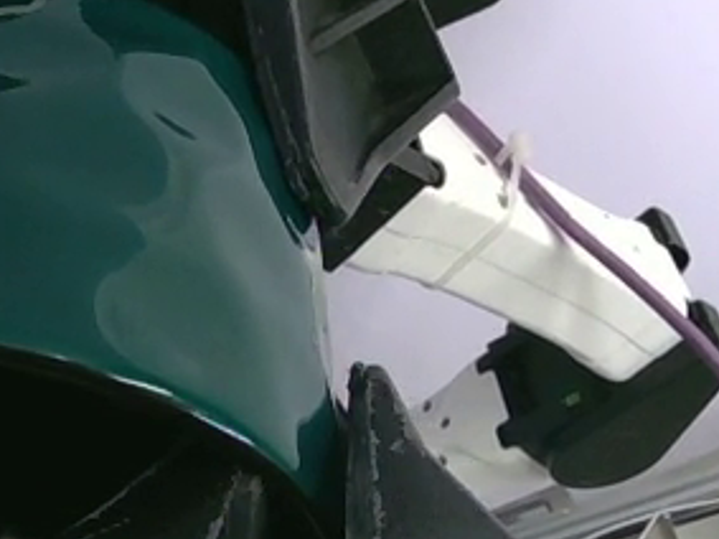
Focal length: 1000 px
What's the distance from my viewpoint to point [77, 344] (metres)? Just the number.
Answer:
0.095
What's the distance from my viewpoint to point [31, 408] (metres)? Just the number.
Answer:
0.164
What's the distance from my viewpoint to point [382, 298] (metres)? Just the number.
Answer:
0.892
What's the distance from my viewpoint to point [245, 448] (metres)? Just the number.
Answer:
0.102
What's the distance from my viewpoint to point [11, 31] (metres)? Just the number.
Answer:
0.139
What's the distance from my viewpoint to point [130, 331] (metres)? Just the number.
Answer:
0.099
